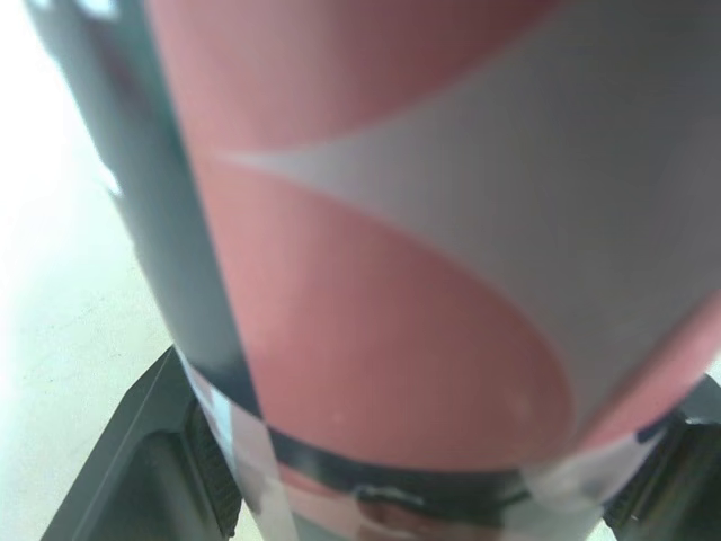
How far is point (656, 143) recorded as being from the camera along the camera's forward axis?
1.56 inches

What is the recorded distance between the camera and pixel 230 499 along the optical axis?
70mm

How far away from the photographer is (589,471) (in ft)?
0.197

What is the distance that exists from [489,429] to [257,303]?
0.031 meters

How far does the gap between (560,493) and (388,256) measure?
0.146 ft

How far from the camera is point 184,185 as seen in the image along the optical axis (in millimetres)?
48

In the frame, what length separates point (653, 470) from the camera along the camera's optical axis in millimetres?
63

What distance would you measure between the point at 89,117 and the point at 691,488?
9.0 cm

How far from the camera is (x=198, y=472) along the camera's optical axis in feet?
0.210

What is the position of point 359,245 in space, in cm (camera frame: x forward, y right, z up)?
(4.5, 0.0, 0.2)

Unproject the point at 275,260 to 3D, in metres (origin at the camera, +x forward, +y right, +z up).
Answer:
(0.047, -0.009, 0.001)

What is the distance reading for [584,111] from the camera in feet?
0.127

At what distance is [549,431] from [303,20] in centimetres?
5.2

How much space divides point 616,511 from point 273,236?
2.61 inches

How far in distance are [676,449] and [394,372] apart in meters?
0.043

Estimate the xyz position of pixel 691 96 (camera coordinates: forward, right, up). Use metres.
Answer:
(0.038, 0.029, 0.015)

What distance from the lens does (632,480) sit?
64 millimetres

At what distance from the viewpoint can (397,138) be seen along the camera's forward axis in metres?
0.040
